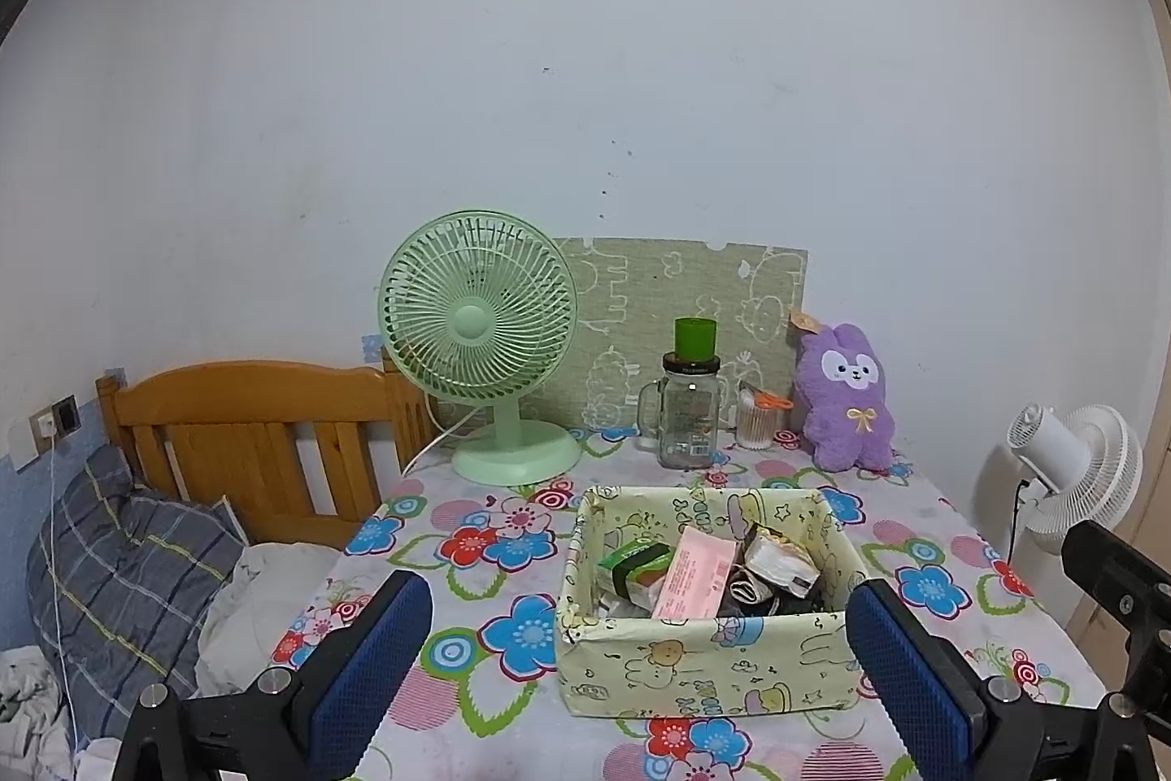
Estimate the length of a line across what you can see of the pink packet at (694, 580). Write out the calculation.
Physical span ≈ 3.9 cm
Endpoints: (668, 571), (724, 590)
Apparent span = √((724 - 668)² + (590 - 571)²) = 59 px
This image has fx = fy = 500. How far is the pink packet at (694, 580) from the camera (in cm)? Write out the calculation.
Distance = focal length · physical span / apparent span = 500 · 3.9 / 59 = 33.1 cm
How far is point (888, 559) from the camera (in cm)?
45.3
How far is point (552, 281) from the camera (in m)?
0.486
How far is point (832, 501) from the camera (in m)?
0.564
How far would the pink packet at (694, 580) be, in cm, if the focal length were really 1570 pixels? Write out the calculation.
Distance = focal length · physical span / apparent span = 1570 · 3.9 / 59 = 103.8 cm
